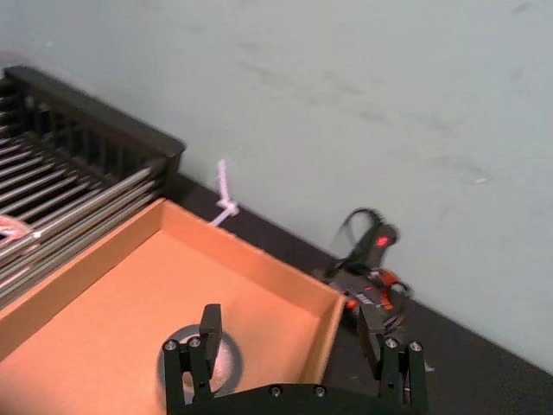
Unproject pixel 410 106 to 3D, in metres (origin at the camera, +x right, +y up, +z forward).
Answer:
(0.121, 0.097, 0.310)

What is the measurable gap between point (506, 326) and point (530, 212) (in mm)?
140

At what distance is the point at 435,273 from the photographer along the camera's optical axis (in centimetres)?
37.4

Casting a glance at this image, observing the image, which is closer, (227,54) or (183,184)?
(227,54)

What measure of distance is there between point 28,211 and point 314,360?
0.288m

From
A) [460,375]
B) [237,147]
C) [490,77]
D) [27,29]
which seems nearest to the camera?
[490,77]

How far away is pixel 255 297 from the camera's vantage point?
0.325m

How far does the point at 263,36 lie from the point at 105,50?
22.6 centimetres

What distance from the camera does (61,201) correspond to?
33.7 cm

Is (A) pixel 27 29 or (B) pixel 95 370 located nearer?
(B) pixel 95 370

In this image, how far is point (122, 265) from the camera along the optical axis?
308 mm

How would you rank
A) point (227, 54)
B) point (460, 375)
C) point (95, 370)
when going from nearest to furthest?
point (95, 370) < point (460, 375) < point (227, 54)

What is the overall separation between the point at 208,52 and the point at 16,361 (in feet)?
1.066

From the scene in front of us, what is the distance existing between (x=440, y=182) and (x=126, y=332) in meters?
0.308

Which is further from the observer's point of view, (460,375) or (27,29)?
(27,29)

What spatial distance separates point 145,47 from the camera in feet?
1.314

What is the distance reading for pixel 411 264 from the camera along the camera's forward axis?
381 millimetres

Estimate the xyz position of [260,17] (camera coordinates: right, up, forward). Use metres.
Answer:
(-0.018, 0.190, 0.330)

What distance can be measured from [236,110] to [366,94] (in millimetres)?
147

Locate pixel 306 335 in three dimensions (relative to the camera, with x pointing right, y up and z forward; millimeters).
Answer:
(25, -112, 309)

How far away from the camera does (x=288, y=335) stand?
30.4 cm

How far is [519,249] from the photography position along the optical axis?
12.84 inches

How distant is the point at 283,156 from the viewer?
0.386 meters
